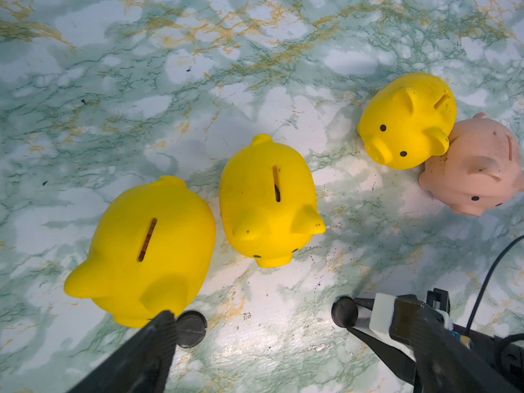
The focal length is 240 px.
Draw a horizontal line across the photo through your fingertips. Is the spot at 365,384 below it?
Yes.

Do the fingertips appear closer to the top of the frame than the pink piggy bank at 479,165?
No.

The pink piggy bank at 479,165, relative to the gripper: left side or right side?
From what I can see, right.

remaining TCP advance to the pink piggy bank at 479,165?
19.3 cm more.

